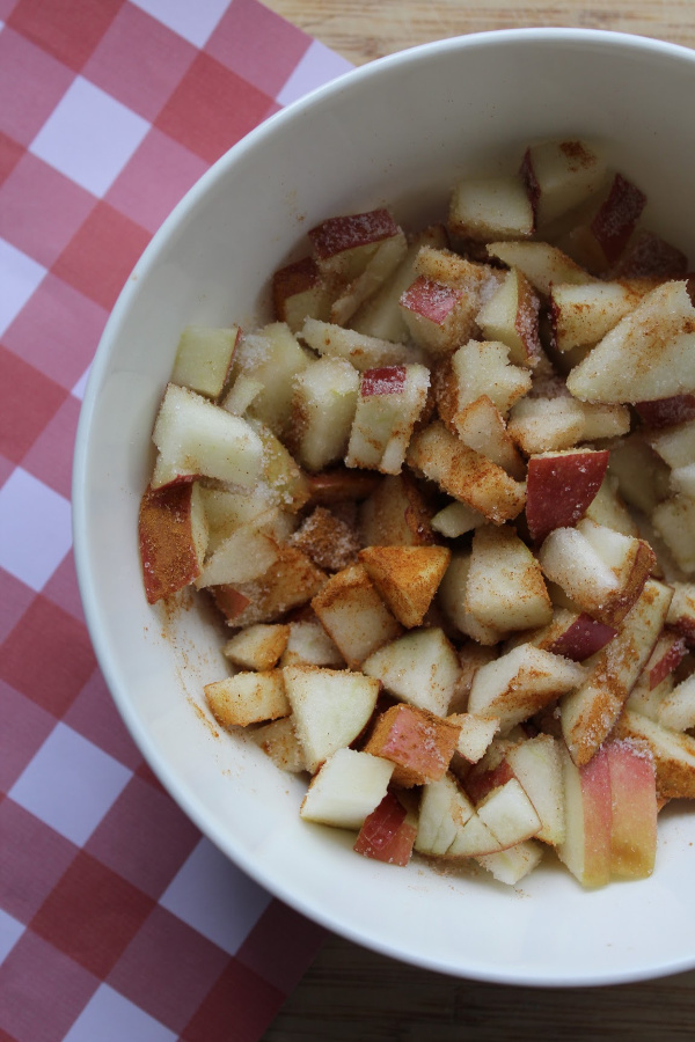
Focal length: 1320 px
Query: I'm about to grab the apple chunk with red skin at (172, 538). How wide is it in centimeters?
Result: 1.5 cm
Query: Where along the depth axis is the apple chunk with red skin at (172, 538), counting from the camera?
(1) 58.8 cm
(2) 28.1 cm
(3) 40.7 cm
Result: (2) 28.1 cm
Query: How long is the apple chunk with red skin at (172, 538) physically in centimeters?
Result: 2.4 cm
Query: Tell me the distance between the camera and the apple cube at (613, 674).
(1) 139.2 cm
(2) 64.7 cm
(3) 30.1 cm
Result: (3) 30.1 cm
